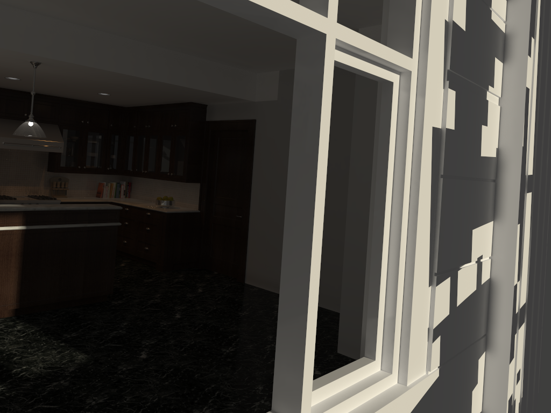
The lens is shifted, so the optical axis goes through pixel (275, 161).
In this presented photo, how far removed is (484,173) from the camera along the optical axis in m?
3.11

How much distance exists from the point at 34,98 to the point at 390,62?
22.6 ft

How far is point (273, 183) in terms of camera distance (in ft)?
21.2

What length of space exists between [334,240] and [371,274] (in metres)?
3.31

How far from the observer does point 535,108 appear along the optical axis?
11.4 feet

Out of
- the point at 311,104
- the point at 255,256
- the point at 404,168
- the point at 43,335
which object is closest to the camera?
the point at 311,104

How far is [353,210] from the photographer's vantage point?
433cm

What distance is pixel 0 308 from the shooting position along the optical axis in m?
4.58

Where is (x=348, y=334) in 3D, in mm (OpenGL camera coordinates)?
(663, -1560, -4290)

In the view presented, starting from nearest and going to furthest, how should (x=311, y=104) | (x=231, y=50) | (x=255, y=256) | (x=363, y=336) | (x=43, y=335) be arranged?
(x=311, y=104)
(x=363, y=336)
(x=43, y=335)
(x=231, y=50)
(x=255, y=256)

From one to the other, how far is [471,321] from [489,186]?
90 centimetres

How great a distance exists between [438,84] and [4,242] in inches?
166

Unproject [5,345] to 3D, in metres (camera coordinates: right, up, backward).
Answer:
(-2.28, -1.55, -4.01)

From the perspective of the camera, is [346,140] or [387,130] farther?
[346,140]

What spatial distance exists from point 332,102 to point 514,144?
9.29 feet

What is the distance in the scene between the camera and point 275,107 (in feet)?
21.5

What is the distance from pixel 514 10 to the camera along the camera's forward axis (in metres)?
3.31

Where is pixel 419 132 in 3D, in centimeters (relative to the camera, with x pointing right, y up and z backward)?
(74, 15, -245)

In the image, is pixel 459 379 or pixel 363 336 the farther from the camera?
pixel 459 379

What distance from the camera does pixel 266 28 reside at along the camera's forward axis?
15.1 ft

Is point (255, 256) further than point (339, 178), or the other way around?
point (255, 256)

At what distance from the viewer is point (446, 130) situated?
260cm

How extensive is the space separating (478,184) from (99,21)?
3847mm
